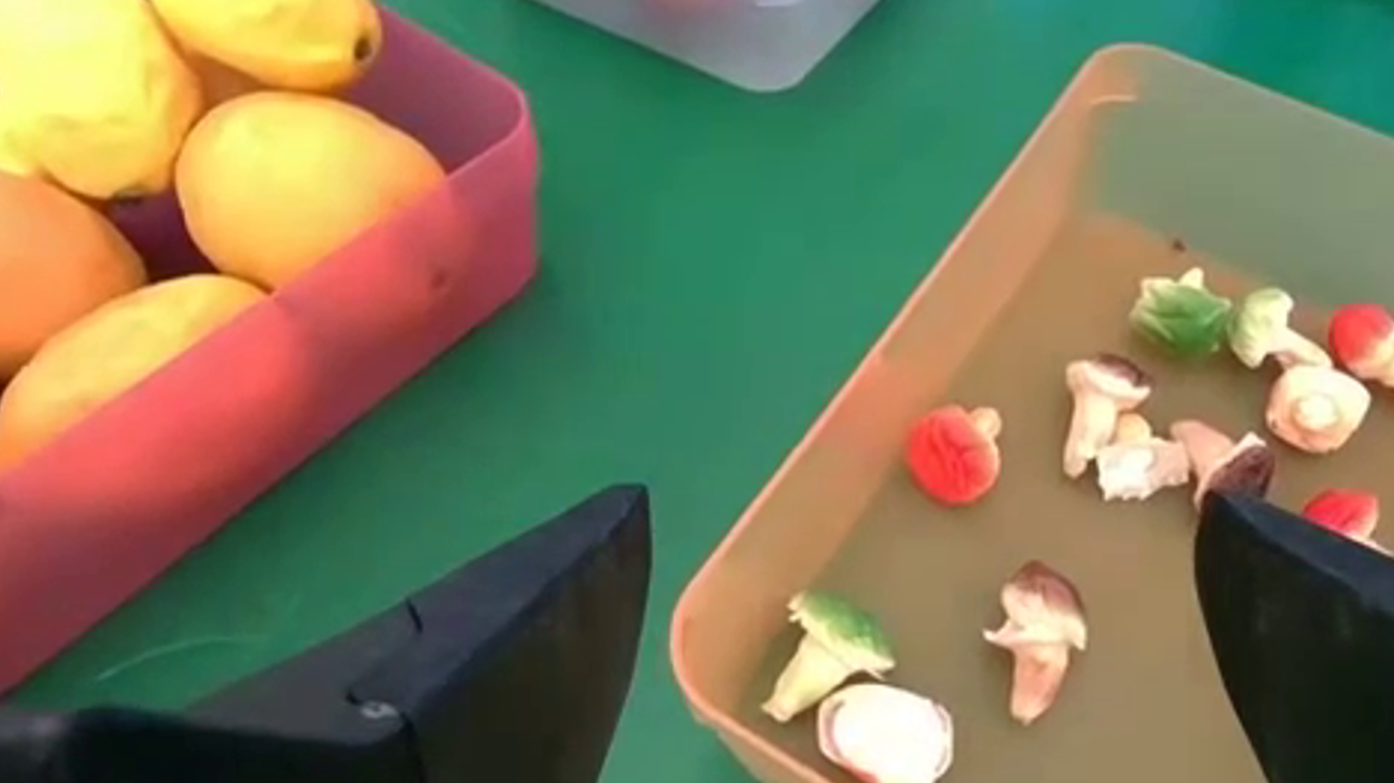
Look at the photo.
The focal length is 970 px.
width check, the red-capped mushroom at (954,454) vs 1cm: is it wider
Yes
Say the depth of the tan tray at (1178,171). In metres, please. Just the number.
0.331
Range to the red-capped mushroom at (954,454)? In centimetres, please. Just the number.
27.6
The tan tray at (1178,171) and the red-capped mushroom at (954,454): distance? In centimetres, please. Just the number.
13.7
